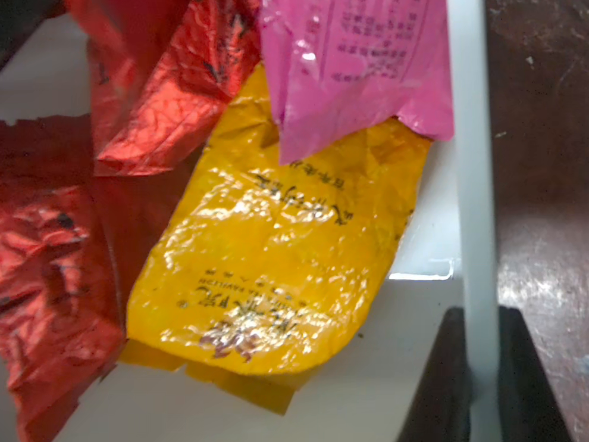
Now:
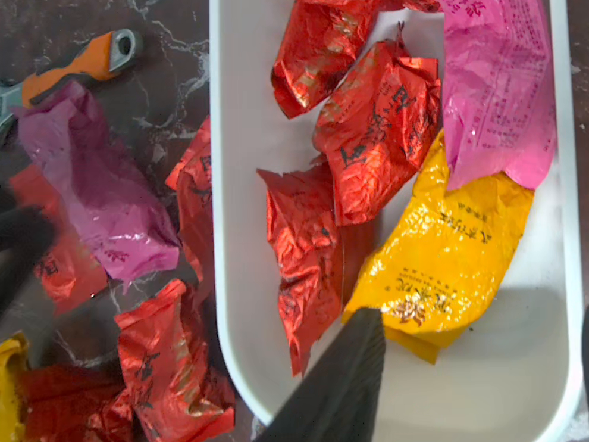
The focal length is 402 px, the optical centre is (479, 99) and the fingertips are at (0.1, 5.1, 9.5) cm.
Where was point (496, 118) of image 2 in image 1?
[352, 23]
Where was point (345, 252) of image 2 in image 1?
[114, 245]
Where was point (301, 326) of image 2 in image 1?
[26, 378]
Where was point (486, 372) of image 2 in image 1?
[374, 403]
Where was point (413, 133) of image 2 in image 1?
[224, 40]
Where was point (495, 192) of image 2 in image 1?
[362, 143]
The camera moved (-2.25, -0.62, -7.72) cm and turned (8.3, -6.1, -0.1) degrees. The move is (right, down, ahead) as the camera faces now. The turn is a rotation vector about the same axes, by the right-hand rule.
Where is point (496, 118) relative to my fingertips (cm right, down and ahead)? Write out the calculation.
Match in image 1: (352, 23)
Lens distortion: small
With the camera's turn undone = (352, 23) rotated by (-8.3, 6.1, 0.1) degrees = (399, 83)
Shift in x = 399 - 496 = -97 px
Pixels from centre = 399 - 479 = -80 px
Depth = (focal length * move right - pixels from centre * move ahead) / shift = (402 * (-2.25) - (-80) * (-7.72)) / (-97) = (-904.5 - 617.6) / (-97) = -1522.1 / (-97) = 15.7 cm
Right of the camera = (x - centre x) * depth / focal length = (496 - 479) * 15.7 / 402 = 0.7 cm
Down from the camera = (y - centre y) * depth / focal length = (118 - 99) * 15.7 / 402 = 0.7 cm
Offset = (right, down, depth) - fingertips = (0.7, 0.7, 15.7) - (0.1, 5.1, 9.5) = (0.6, -4.4, 6.2) cm
Between the fingers? no
